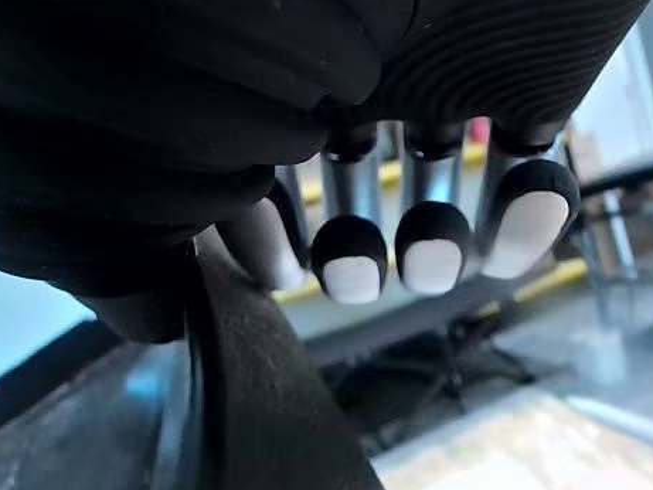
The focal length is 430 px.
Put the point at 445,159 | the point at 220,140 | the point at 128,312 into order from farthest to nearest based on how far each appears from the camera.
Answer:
the point at 445,159 → the point at 128,312 → the point at 220,140

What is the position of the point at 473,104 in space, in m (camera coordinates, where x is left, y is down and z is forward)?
(-0.029, -0.028, 0.085)

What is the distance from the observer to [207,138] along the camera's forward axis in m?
0.056

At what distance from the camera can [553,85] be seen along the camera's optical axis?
0.079m

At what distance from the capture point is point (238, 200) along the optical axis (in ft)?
0.232

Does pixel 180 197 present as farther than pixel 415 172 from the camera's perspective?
No

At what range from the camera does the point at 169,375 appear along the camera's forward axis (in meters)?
0.088

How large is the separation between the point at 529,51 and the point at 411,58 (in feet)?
0.063

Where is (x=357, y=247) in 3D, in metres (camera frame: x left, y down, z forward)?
(-0.008, 0.001, 0.113)

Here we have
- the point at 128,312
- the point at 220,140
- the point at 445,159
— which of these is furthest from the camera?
the point at 445,159

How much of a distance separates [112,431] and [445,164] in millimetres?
106

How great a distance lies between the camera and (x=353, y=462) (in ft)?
0.232

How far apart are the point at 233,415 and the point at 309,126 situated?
4.5 centimetres

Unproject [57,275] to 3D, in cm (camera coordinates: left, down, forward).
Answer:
(4.2, 0.5, 7.2)

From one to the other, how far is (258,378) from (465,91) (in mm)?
64

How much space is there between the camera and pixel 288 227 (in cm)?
10.9

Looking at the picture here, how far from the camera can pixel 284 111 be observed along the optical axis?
0.062 meters

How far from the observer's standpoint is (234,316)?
3.17 inches

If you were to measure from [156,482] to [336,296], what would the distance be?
6.9cm

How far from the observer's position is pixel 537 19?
0.210 feet

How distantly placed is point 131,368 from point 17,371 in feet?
0.271

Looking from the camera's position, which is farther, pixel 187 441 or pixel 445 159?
pixel 445 159

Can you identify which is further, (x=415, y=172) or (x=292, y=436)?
(x=415, y=172)
